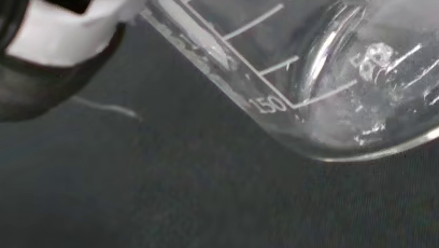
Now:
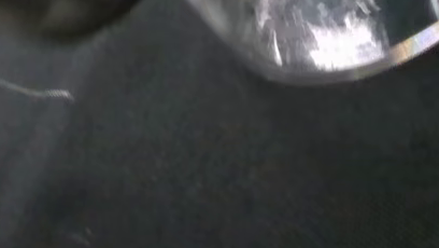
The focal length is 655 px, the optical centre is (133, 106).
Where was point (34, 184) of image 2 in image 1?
[111, 176]
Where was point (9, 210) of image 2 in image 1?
[91, 194]
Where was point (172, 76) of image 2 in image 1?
[219, 110]
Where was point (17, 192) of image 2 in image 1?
[96, 181]
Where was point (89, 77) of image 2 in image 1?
[146, 101]
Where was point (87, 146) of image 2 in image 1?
[154, 152]
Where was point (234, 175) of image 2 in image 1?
[274, 182]
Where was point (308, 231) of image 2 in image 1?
[327, 220]
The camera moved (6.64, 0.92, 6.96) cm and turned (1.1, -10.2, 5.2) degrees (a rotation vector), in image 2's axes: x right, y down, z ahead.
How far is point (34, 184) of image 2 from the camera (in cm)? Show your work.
In image 1: (111, 176)
Lens distortion: small
Corrected for the turn = (111, 176) rotated by (-1.1, 10.2, -5.2) degrees = (235, 186)
Shift in x = 235 - 34 = 201 px
Pixels from centre = 235 - 133 = 102 px
Depth = (focal length * move right - pixels from centre * move ahead) / shift = (655 * 6.64 - 102 * 6.96) / 201 = (4349.2 - 709.92) / 201 = 3639.28 / 201 = 18.1 cm
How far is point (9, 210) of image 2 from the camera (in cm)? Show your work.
In image 1: (91, 194)
Lens distortion: small
Corrected for the turn = (91, 194) rotated by (-1.1, 10.2, -5.2) degrees = (217, 206)
Shift in x = 217 - 9 = 208 px
Pixels from centre = 217 - 133 = 84 px
Depth = (focal length * move right - pixels from centre * move ahead) / shift = (655 * 6.64 - 84 * 6.96) / 208 = (4349.2 - 584.64) / 208 = 3764.56 / 208 = 18.1 cm
